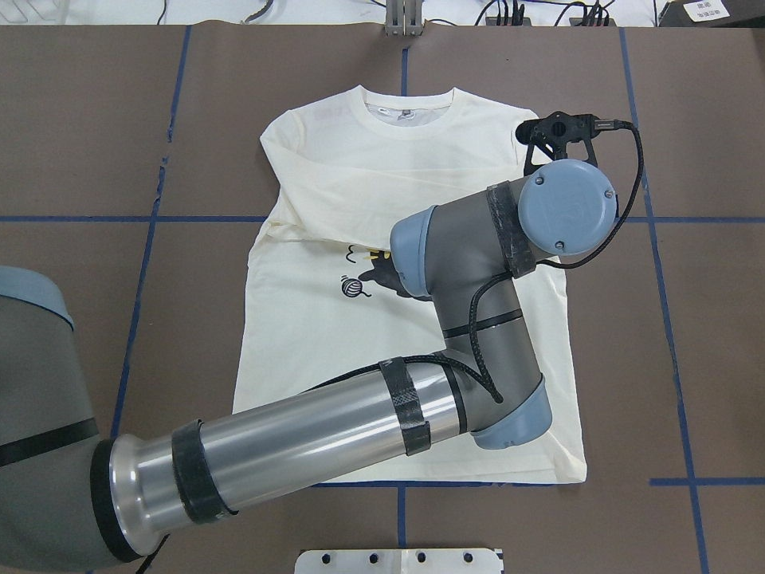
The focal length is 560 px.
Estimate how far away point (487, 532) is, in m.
0.737
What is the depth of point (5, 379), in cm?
39.2
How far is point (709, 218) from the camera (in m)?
0.900
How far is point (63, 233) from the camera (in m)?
0.888
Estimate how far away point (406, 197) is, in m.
0.904
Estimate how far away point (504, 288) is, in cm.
47.9
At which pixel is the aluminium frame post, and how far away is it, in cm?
(403, 17), 98.9 cm
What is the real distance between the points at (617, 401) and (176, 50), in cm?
96.7
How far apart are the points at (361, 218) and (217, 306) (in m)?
0.259
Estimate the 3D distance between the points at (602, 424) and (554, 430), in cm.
7.3
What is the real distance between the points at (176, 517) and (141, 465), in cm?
4.8
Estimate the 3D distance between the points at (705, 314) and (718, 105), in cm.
39.5
